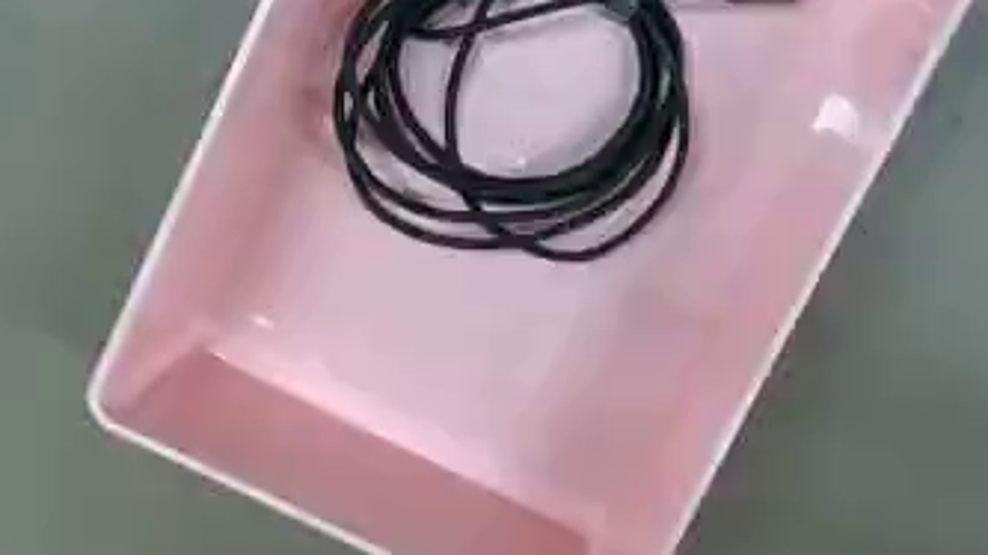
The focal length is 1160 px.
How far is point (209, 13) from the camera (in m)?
0.54
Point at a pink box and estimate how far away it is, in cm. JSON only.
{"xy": [514, 425], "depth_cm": 56.6}
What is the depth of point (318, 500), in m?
0.49
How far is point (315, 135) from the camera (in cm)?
55.0
